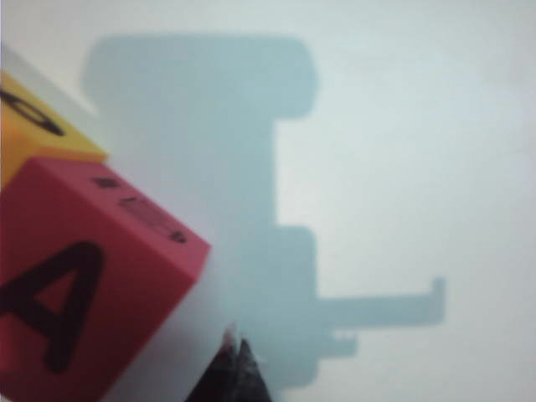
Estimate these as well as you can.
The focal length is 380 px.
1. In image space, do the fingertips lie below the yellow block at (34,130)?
Yes.
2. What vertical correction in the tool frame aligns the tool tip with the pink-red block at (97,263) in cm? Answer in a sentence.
Jog 1.9 cm up.
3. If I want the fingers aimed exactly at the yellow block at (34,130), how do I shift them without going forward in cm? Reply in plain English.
5.3 cm to the left and 4.5 cm up in the tool frame.
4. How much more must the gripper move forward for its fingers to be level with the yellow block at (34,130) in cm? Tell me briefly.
Around 3.0 cm forward.
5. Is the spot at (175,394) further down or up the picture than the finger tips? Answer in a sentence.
The spot at (175,394) is further down in the picture.
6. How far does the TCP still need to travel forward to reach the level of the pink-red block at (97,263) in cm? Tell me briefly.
Looks like 0.9 cm.
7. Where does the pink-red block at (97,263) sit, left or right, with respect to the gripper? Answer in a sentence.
It's left for the pink-red block at (97,263).
